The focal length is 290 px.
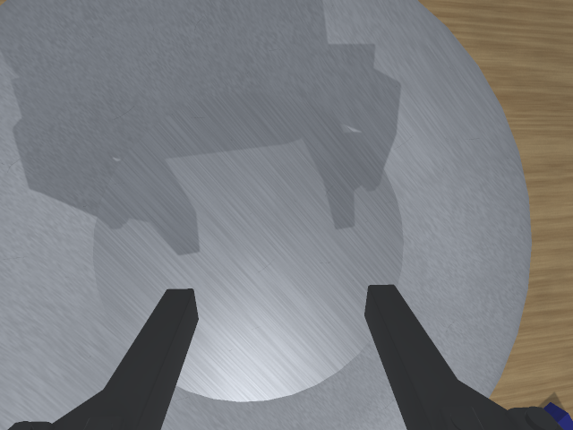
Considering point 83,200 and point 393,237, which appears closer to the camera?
point 83,200

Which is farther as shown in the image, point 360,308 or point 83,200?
point 360,308

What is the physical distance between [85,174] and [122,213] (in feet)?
0.066

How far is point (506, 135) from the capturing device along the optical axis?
0.129m

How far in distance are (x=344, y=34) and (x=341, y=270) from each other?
10.4 centimetres

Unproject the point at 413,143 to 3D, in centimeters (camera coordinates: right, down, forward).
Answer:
(5.9, -3.3, 13.7)

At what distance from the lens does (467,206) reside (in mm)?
137

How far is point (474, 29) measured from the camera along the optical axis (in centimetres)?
15.1

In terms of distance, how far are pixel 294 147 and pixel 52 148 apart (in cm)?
9.4

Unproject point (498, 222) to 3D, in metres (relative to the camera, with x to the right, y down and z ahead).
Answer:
(0.098, 0.004, 0.135)

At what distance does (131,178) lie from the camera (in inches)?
4.76

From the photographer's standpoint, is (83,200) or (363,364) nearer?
(83,200)

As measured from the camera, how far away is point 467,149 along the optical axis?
5.23 inches

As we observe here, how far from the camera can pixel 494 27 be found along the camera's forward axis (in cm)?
15.3

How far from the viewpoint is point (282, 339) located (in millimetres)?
135

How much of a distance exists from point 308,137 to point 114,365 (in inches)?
5.02

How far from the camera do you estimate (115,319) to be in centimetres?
12.2

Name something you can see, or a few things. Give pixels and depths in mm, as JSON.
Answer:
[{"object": "plate", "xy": [250, 203], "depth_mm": 130}]
